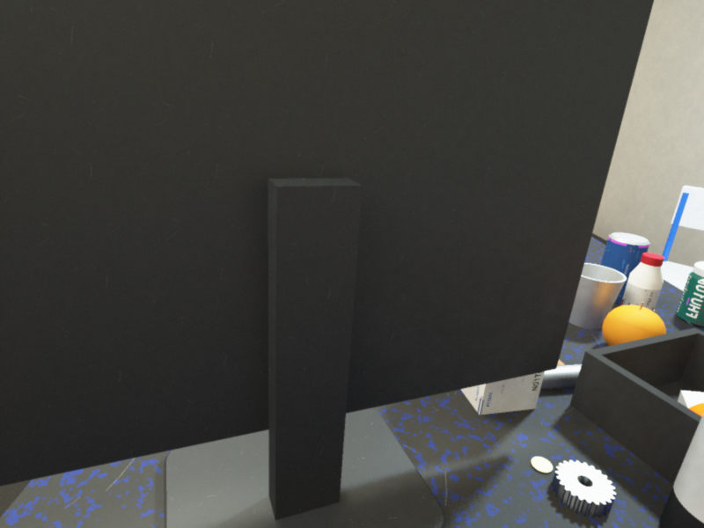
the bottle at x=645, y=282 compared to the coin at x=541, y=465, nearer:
the coin
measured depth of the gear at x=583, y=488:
40.1 cm
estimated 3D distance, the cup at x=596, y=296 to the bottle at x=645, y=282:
8.7 cm
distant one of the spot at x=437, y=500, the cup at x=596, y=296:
the cup at x=596, y=296
